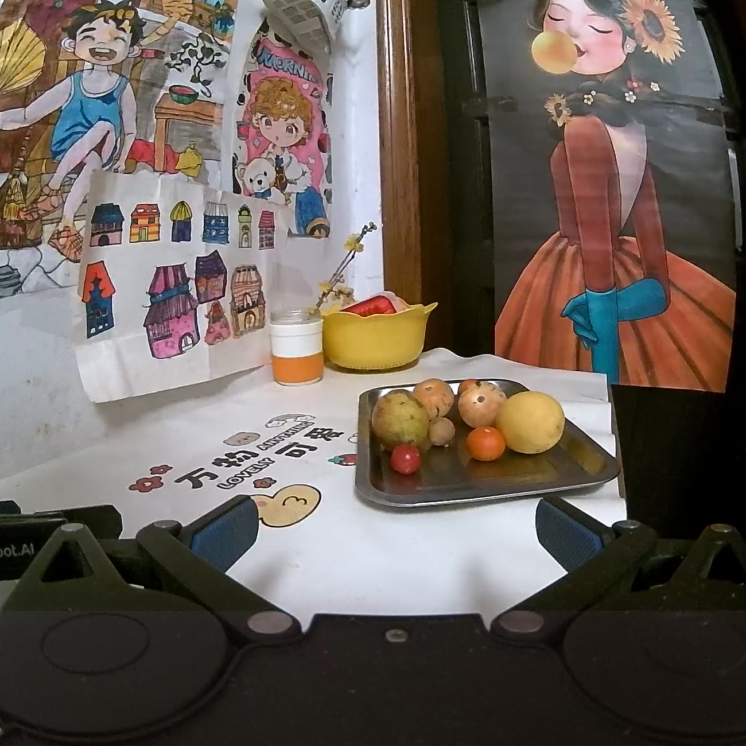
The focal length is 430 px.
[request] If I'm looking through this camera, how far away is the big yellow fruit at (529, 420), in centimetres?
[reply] From the viewpoint of this photo, the big yellow fruit at (529, 420) is 35.4 centimetres away.
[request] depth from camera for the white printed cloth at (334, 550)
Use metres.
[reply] Measured from the camera, the white printed cloth at (334, 550) is 0.249 metres away.
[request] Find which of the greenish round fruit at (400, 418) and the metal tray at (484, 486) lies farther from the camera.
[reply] Between the greenish round fruit at (400, 418) and the metal tray at (484, 486), the greater distance from the camera belongs to the greenish round fruit.
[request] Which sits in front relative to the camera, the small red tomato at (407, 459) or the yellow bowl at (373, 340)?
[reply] Comparing the small red tomato at (407, 459) and the yellow bowl at (373, 340), the smaller distance from the camera belongs to the small red tomato.
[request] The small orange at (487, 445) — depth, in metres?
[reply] The distance from the camera to the small orange at (487, 445) is 0.360 metres.
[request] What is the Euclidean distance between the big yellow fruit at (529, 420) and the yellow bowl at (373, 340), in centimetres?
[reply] The vector from the big yellow fruit at (529, 420) to the yellow bowl at (373, 340) has a length of 36.2 centimetres.
